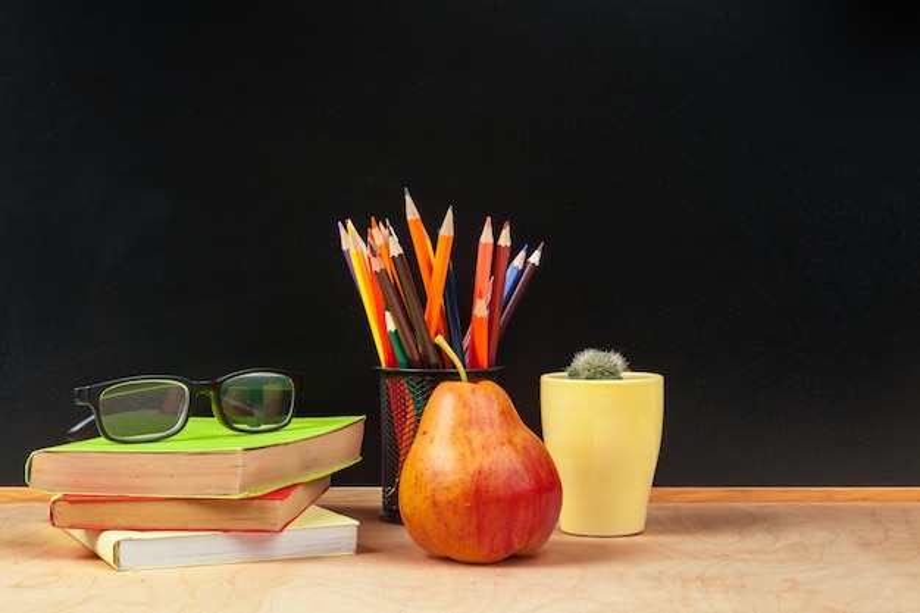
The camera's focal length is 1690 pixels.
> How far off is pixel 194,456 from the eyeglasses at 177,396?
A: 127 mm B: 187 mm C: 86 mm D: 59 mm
C
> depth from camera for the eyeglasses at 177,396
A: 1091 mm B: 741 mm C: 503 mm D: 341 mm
A
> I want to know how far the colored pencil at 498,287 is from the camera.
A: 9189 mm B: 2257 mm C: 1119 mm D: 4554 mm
C
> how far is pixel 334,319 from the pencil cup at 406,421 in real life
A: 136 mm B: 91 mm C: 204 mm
A
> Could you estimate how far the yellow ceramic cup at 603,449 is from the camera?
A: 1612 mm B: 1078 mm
B
